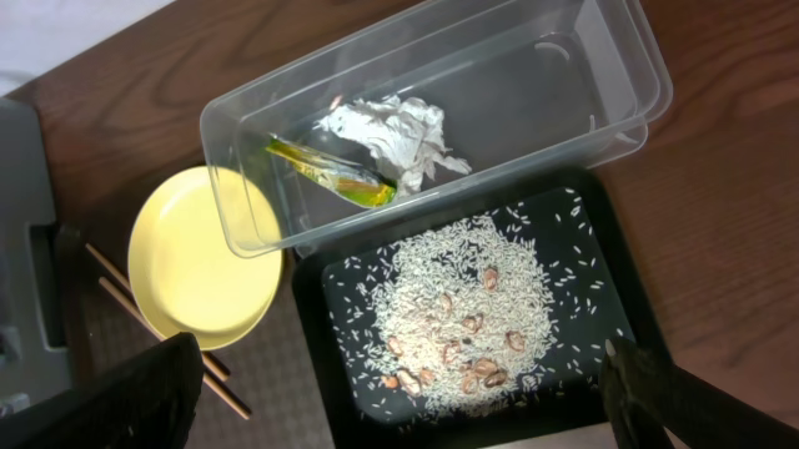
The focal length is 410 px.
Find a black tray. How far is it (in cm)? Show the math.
Position in the image: (547, 195)
Edges: (315, 368), (637, 280)
Apparent size = sqrt((637 - 315)^2 + (368 - 280)^2) = 334 px
Real size ≈ 28.5 cm
Depth = focal length * real size / apparent size = 410 * 28.5 / 334 = 35.0 cm
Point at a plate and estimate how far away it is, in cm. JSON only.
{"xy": [204, 288], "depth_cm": 42.7}
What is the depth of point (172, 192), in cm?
43.8
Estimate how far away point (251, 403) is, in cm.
40.4
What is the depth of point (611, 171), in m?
0.337
